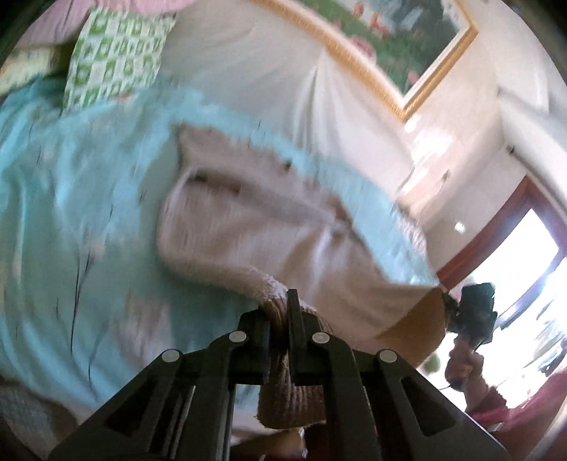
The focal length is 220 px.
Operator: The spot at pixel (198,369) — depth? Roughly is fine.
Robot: Approximately 6 centimetres
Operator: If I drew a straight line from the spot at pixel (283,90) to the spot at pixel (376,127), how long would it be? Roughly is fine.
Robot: Approximately 47 centimetres
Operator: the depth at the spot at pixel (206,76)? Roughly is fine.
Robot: Approximately 51 centimetres
